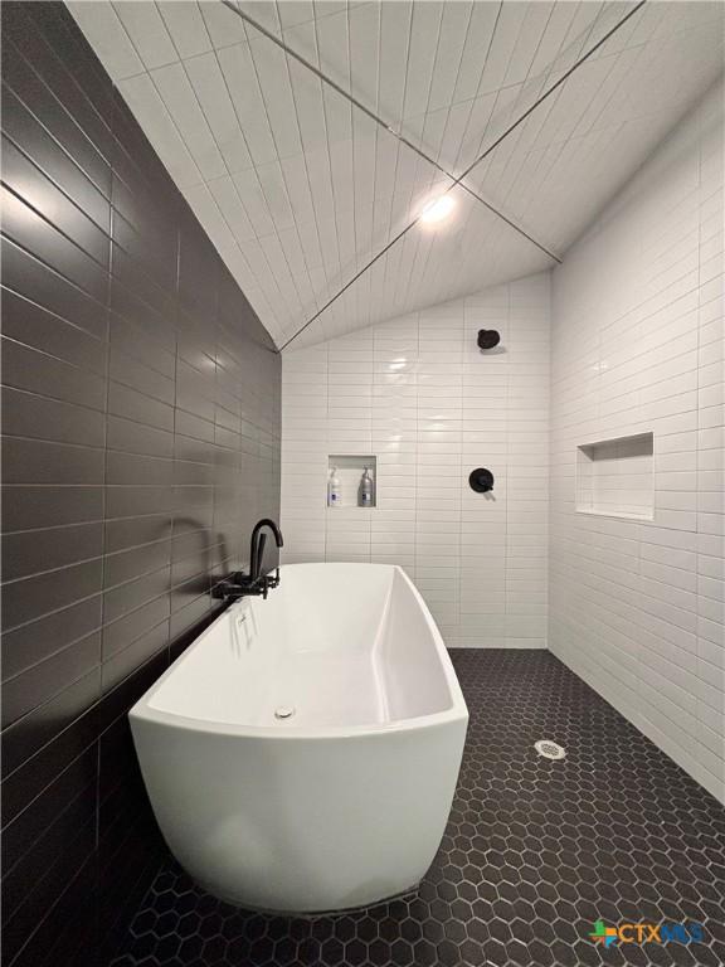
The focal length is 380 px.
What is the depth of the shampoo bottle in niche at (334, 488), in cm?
309.6
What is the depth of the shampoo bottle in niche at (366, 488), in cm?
302.3
